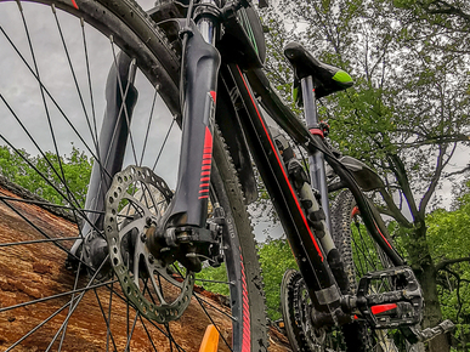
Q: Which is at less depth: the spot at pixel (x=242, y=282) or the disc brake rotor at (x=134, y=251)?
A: disc brake rotor at (x=134, y=251)
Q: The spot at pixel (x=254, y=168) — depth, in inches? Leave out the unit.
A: 32.4
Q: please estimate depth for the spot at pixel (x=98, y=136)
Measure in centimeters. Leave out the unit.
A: 68.2
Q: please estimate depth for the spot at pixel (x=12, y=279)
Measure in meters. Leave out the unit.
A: 0.666
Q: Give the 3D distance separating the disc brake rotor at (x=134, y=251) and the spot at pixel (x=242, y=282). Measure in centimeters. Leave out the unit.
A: 18.4
